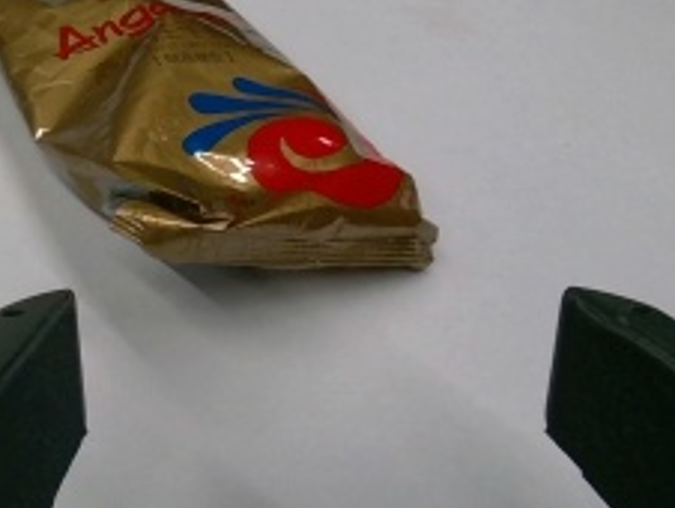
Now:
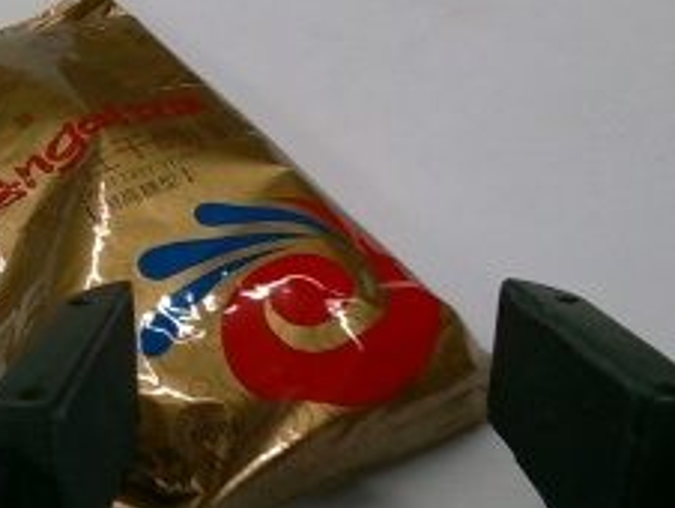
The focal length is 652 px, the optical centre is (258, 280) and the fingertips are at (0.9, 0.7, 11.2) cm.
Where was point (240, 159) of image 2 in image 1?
[267, 59]
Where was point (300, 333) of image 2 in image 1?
[301, 159]
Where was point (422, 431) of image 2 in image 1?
[376, 253]
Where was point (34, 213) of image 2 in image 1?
[104, 60]
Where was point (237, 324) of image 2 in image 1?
[259, 146]
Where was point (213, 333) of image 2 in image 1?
[240, 149]
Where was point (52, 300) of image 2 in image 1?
[121, 111]
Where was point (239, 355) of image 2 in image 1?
[258, 162]
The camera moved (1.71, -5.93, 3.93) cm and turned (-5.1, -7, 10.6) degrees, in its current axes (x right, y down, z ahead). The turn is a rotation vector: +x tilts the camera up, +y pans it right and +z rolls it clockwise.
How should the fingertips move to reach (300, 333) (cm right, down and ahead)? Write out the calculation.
Same point in image 1: (301, 159)
Lens distortion: small
Without the rotation = (301, 159) rotated by (5.1, 7, -10.6) degrees = (354, 82)
Parallax in y = 82 − 333 = -251 px
Pixels from centre = 82 − 280 = -198 px
Depth = (focal length × move down − pixels from centre × move ahead) / parallax = (652 × (-5.93) − (-198) × 3.93) / (-251) = (-3866.36 − (-778.14)) / (-251) = -3088.22 / (-251) = 12.3 cm
Right of the camera = (x − centre x) × depth / focal length = (300 − 258) × 12.3 / 652 = 0.8 cm
Down from the camera = (y − centre y) × depth / focal length = (333 − 280) × 12.3 / 652 = 1.0 cm
From the fingertips = (right, down, depth) − fingertips = (0.8, 1.0, 12.3) − (0.9, 0.7, 11.2) = (-0.1, 0.3, 1.1) cm
Would closing now pinch that exact spot? maybe
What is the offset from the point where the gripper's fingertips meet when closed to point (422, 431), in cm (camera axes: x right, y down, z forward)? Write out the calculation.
Same point in image 1: (376, 253)
Lens distortion: small
Without the rotation = (376, 253) rotated by (5.1, 7, -10.6) degrees = (449, 163)
Parallax in y = 163 − 431 = -268 px
Pixels from centre = 163 − 280 = -117 px
Depth = (focal length × move down − pixels from centre × move ahead) / parallax = (652 × (-5.93) − (-117) × 3.93) / (-268) = (-3866.36 − (-459.81)) / (-268) = -3406.55 / (-268) = 12.7 cm
Right of the camera = (x − centre x) × depth / focal length = (422 − 258) × 12.7 / 652 = 3.2 cm
Down from the camera = (y − centre y) × depth / focal length = (431 − 280) × 12.7 / 652 = 2.9 cm
From the fingertips = (right, down, depth) − fingertips = (3.2, 2.9, 12.7) − (0.9, 0.7, 11.2) = (2.3, 2.2, 1.5) cm
Would closing now pinch that exact spot? no
